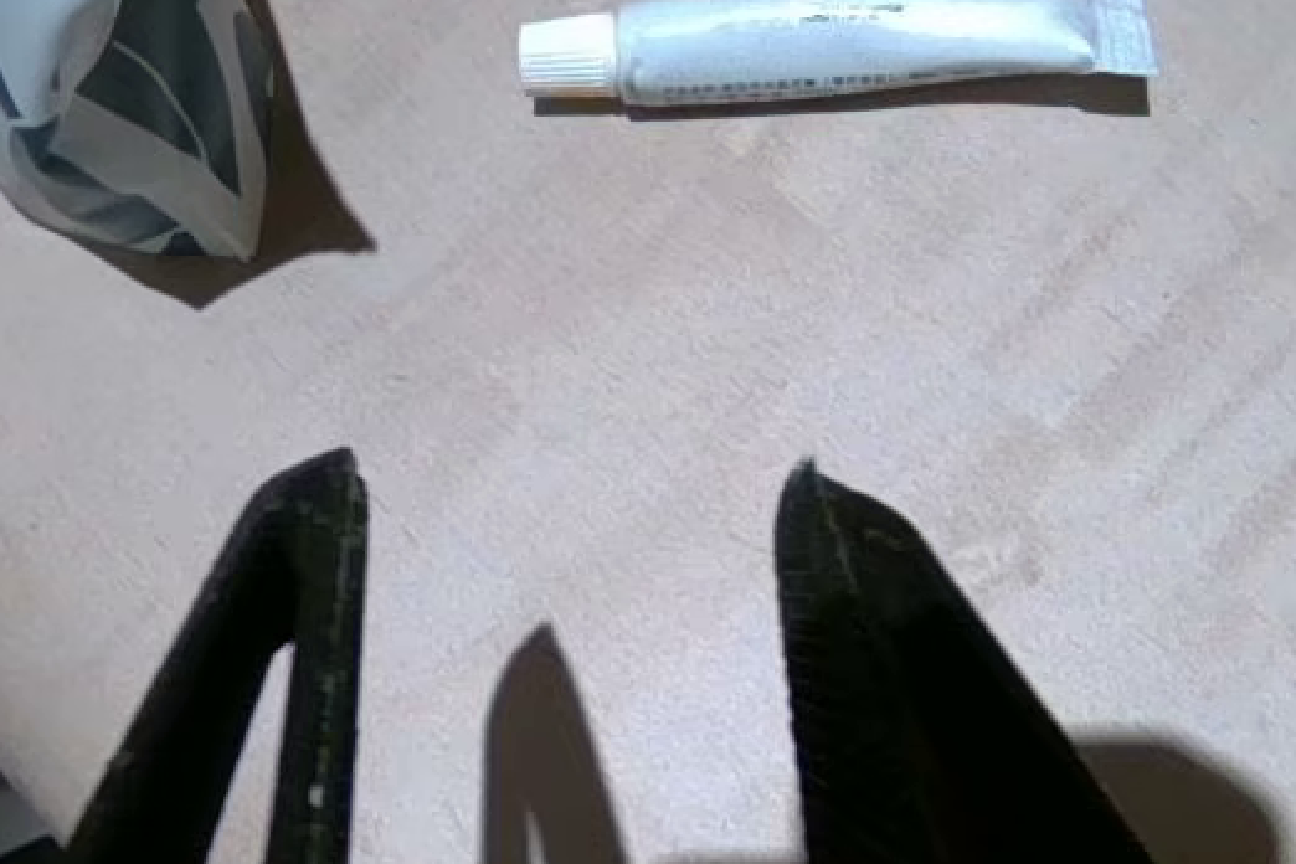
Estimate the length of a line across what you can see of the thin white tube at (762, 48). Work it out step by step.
Real size ≈ 7.6 cm
Edge pixels: (516, 64), (1151, 25)
Size in the image = √((1151 - 516)² + (64 - 25)²) = 636 px
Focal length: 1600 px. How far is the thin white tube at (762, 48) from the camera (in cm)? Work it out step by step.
Depth = focal length × real size / size in the image = 1600 × 7.6 / 636 = 19.1 cm
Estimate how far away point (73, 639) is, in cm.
21.6
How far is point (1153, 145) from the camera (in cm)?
19.1
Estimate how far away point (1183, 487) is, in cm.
18.4
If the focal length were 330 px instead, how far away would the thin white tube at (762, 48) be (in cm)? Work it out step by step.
Depth = focal length × real size / size in the image = 330 × 7.6 / 636 = 3.9 cm
